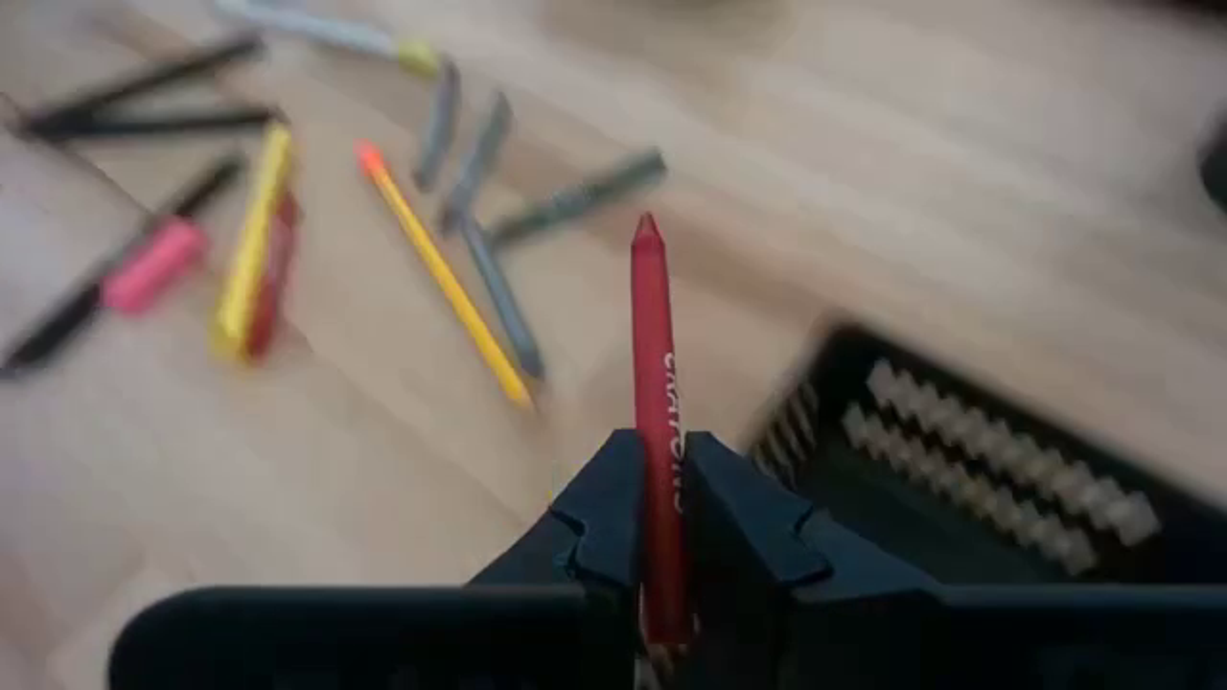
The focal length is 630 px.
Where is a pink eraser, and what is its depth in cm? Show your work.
Position in the image: (177, 246)
Edges: (110, 307), (196, 228)
Span in the image = √((196 - 110)² + (307 - 228)²) = 117 px
Physical span ≈ 5.0 cm
Distance = focal length × physical span / span in the image = 630 × 5.0 / 117 = 26.9 cm
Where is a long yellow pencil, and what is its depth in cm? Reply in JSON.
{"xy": [369, 154], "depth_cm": 30.3}
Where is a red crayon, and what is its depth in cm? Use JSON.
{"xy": [666, 604], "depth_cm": 8.8}
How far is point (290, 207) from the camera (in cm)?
30.0
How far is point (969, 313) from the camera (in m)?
0.239
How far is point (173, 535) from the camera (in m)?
0.226
